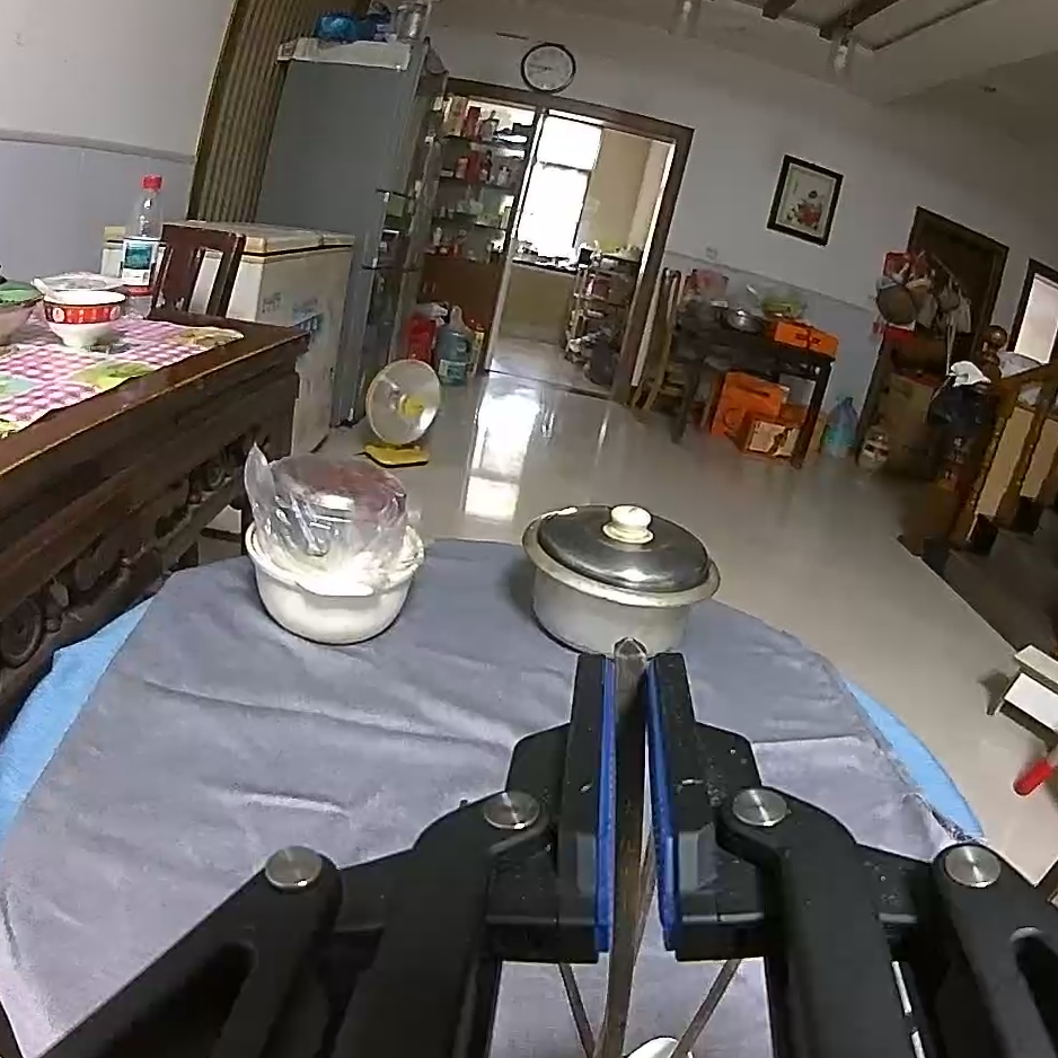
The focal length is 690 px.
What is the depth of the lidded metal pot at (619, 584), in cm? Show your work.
True size ≈ 20.1 cm
Opposite edges: (532, 580), (719, 580)
Size in the image = 719 - 532 = 187 px
Distance = focal length · true size / size in the image = 690 · 20.1 / 187 = 74.2 cm
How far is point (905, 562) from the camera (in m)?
3.127
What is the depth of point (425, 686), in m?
0.609
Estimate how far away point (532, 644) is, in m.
0.724
